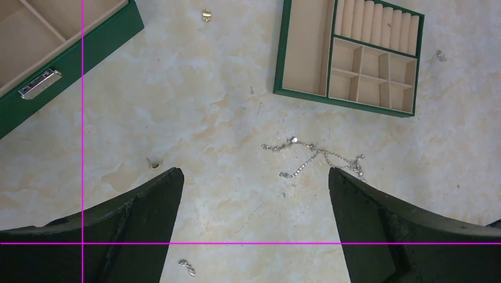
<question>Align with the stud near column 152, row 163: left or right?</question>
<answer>Left</answer>
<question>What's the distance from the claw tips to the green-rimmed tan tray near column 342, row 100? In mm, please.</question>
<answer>Roughly 238mm</answer>
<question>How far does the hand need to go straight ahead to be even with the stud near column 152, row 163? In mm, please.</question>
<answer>Roughly 93mm</answer>
